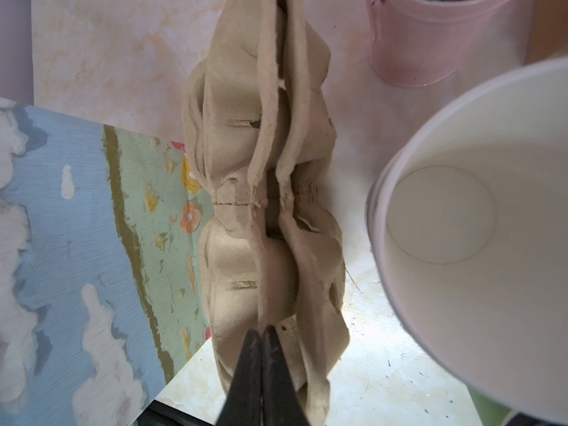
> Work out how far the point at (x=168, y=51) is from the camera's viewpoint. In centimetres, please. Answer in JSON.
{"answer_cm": 32.2}
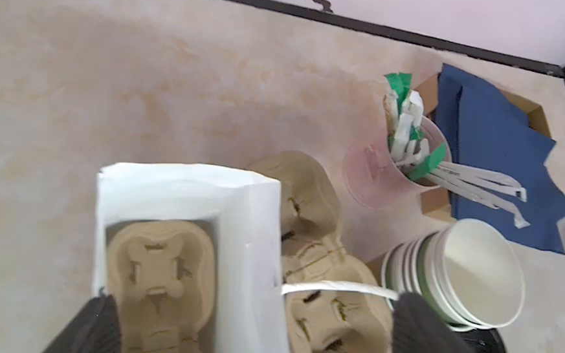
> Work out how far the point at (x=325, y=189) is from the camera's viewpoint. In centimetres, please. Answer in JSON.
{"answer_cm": 48.5}
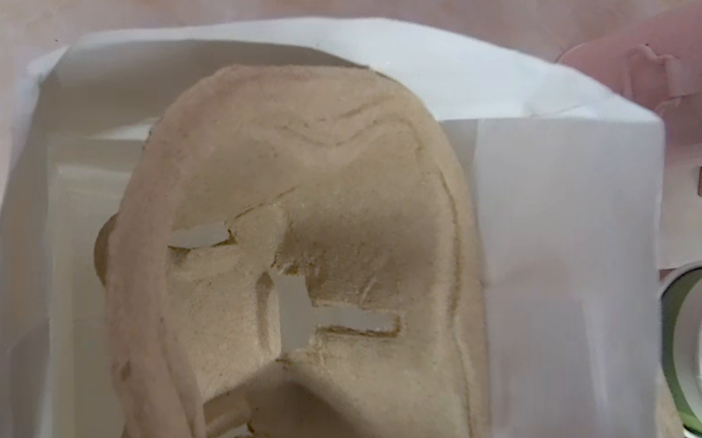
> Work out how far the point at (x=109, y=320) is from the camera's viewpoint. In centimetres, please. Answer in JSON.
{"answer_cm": 7.3}
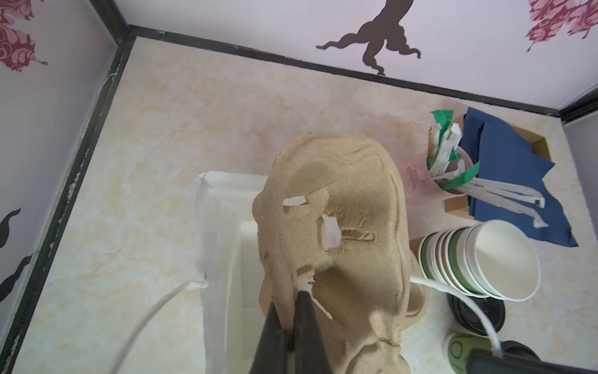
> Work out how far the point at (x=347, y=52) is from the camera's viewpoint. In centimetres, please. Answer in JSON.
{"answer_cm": 57.5}
